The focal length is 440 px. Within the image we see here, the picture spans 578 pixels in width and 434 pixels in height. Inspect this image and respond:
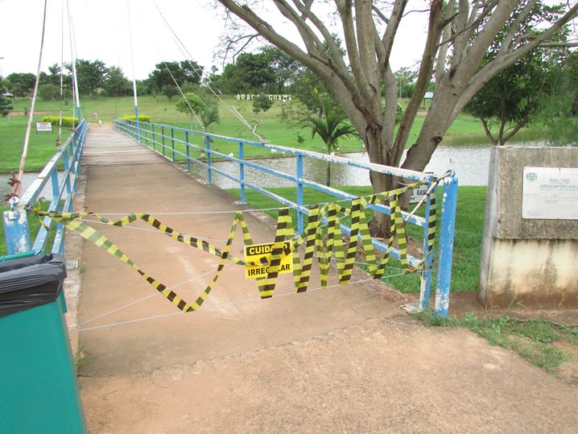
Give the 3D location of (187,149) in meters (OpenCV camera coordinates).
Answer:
(-2.40, -1.59, 10.32)

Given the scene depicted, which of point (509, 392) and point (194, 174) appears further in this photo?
point (194, 174)

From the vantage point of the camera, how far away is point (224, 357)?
304 centimetres

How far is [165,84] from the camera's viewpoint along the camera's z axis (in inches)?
3139

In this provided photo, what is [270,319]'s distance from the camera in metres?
3.59

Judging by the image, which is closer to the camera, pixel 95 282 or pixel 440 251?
pixel 440 251

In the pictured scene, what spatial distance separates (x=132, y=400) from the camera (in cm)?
262

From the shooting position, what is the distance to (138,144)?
21301 mm

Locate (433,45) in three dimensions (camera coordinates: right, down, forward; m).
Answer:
(1.54, -1.82, 4.61)

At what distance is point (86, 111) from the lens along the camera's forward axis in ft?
220

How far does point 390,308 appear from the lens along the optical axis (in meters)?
3.72

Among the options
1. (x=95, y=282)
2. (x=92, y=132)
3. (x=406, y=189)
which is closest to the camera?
(x=406, y=189)

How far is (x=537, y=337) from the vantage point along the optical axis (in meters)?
3.41

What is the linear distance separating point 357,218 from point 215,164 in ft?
59.5

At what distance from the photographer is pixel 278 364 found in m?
2.94

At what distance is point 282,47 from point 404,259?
3.51m

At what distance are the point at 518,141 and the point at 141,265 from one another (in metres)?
30.0

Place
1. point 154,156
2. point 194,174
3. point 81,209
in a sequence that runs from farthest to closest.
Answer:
point 154,156, point 194,174, point 81,209

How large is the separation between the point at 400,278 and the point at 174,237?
2799mm

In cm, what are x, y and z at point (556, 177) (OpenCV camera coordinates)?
(232, -34, 374)

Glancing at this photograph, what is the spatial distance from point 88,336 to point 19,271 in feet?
6.00

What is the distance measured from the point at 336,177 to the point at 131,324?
14.7 m
